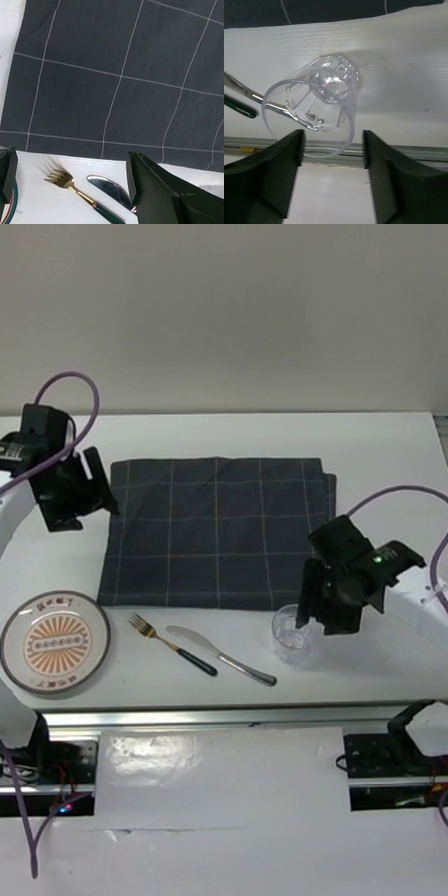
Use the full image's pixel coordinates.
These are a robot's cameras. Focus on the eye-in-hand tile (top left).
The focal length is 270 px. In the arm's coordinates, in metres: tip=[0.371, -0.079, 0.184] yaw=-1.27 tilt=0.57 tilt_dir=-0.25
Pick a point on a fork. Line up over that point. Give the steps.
Fork: pixel (85, 197)
Going straight down, the gripper lands at: (28, 85)
Offset right in the image ~ 0.073 m
Offset up in the image ~ -0.174 m
Image right, in the arm's axes = (cos(yaw), sin(yaw)) = (cos(-1.27), sin(-1.27)) = (0.296, -0.955)
Image up, in the arm's axes = (-sin(yaw), cos(yaw)) = (0.955, 0.296)
Move = offset right * image right + offset up * image up = 0.073 * (0.296, -0.955) + (-0.174) * (0.955, 0.296) = (-0.145, -0.121) m
Goal = tip + move = (0.371, -0.079) + (-0.145, -0.121) = (0.226, -0.200) m
Distance to move = sqrt((-0.145)**2 + (-0.121)**2) = 0.189 m
Lined up already (within 0.02 m)? 0.189 >= 0.02, so no
